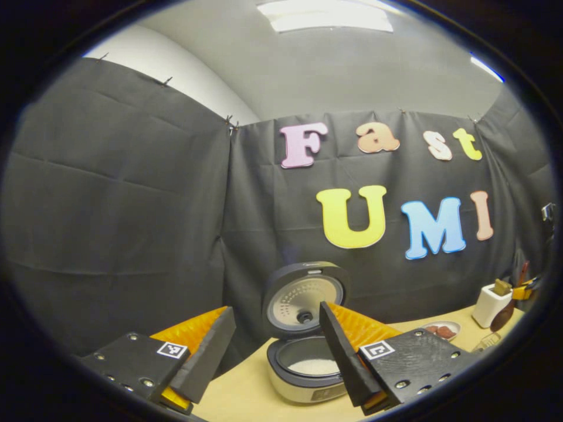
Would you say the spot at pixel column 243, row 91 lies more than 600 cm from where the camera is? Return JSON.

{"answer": false}

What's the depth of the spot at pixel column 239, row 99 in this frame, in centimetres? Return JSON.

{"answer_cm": 255.2}

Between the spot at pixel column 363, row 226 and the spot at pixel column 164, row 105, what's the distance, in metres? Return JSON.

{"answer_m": 1.338}

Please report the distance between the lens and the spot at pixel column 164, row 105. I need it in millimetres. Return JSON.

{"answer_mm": 767}

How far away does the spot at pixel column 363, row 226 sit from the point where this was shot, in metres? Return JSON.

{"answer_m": 0.844}

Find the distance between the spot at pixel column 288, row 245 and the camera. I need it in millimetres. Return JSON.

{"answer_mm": 935}

